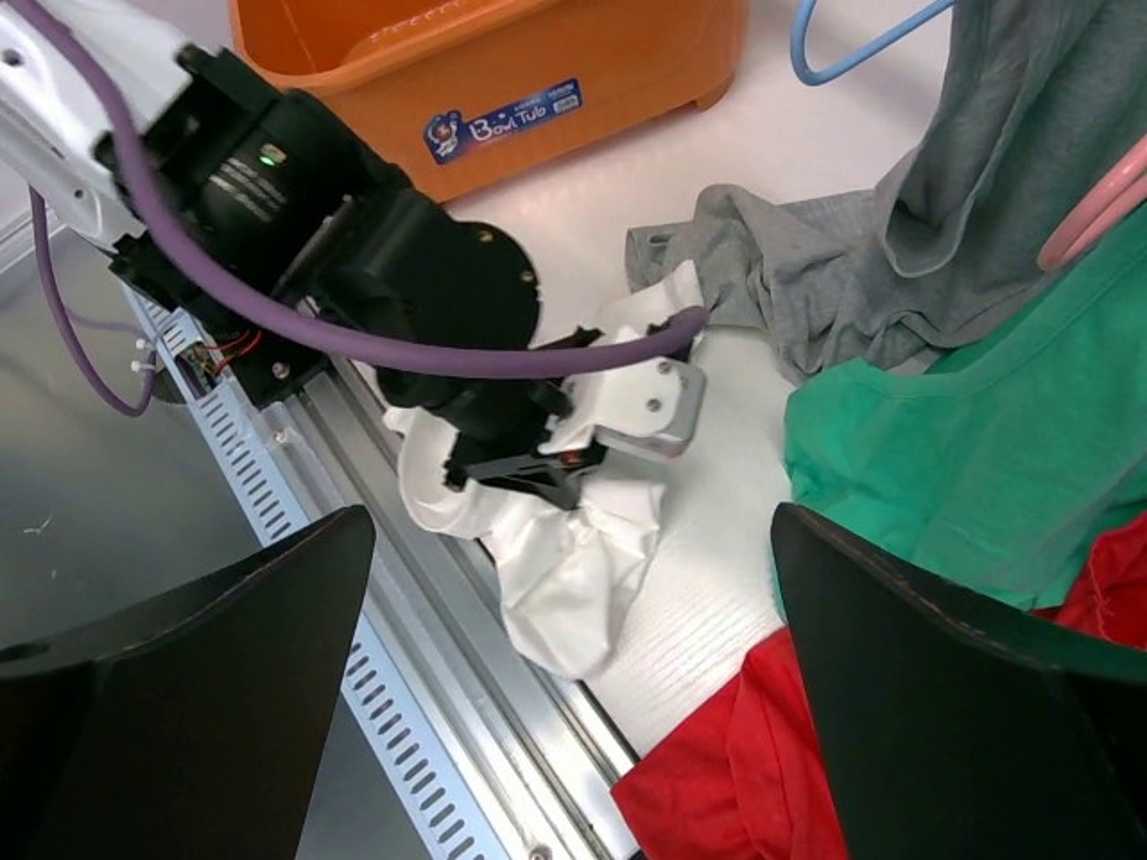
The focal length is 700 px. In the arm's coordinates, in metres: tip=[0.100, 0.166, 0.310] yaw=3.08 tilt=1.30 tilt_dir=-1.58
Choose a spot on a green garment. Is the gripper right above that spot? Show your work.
Green garment: pixel (986, 466)
Spot straight below the gripper: (676, 667)
Offset right in the image ≈ 0.133 m
Offset up in the image ≈ 0.051 m
Image right, in the arm's axes = (cos(yaw), sin(yaw)) = (cos(3.08), sin(3.08)) = (-0.998, 0.062)
Image up, in the arm's axes = (-sin(yaw), cos(yaw)) = (-0.062, -0.998)
Move = offset right × image right + offset up × image up = 0.133 × (-0.998, 0.062) + 0.051 × (-0.062, -0.998) = (-0.136, -0.043) m
New position = tip + move = (0.100, 0.166) + (-0.136, -0.043) = (-0.036, 0.123) m
Length of the move = √((-0.136)² + (-0.043)²) = 0.143 m
Lined up (within 0.02 m)? 0.143 ≥ 0.02, so no
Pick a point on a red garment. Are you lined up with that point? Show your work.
Red garment: pixel (735, 787)
Spot straight below the gripper: (676, 667)
Offset right in the image ≈ 0.030 m
Offset up in the image ≈ -0.065 m
Image right, in the arm's axes = (cos(yaw), sin(yaw)) = (cos(3.08), sin(3.08)) = (-0.998, 0.062)
Image up, in the arm's axes = (-sin(yaw), cos(yaw)) = (-0.062, -0.998)
Move = offset right × image right + offset up × image up = 0.030 × (-0.998, 0.062) + (-0.065) × (-0.062, -0.998) = (-0.026, 0.067) m
New position = tip + move = (0.100, 0.166) + (-0.026, 0.067) = (0.074, 0.233) m
Length of the move = √((-0.026)² + 0.067²) = 0.072 m
Lined up (within 0.02 m)? 0.072 ≥ 0.02, so no
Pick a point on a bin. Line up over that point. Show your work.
Bin: pixel (468, 94)
Spot straight below the gripper: (676, 667)
Offset right in the image ≈ -0.113 m
Offset up in the image ≈ 0.372 m
Image right, in the arm's axes = (cos(yaw), sin(yaw)) = (cos(3.08), sin(3.08)) = (-0.998, 0.062)
Image up, in the arm's axes = (-sin(yaw), cos(yaw)) = (-0.062, -0.998)
Move = offset right × image right + offset up × image up = -0.113 × (-0.998, 0.062) + 0.372 × (-0.062, -0.998) = (0.090, -0.378) m
New position = tip + move = (0.100, 0.166) + (0.090, -0.378) = (0.190, -0.212) m
Length of the move = √(0.090² + (-0.378)²) = 0.389 m
Lined up before moving (within 0.02 m)? 0.389 ≥ 0.02, so no
